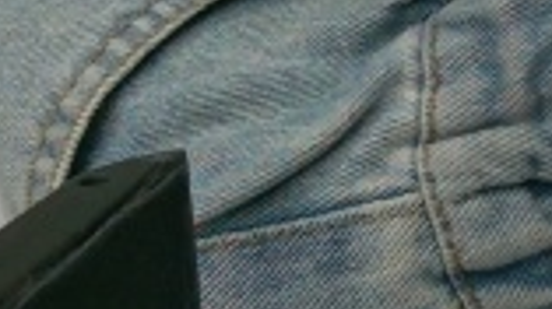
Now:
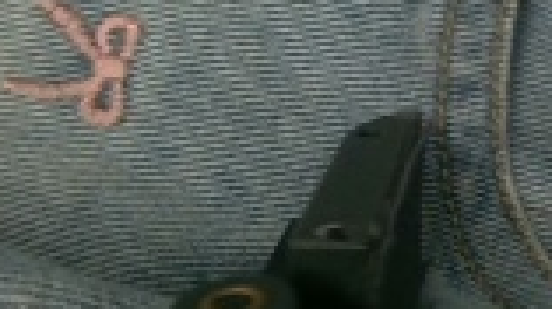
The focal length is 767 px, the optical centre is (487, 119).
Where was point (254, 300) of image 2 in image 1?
on the gripper
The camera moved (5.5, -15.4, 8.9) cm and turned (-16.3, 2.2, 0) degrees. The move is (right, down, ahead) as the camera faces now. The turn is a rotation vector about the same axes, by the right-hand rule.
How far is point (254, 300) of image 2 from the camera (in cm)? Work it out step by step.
Same point in image 1: it moves with the camera, so can't triangulate
Depth by eye ~ 6.9 cm
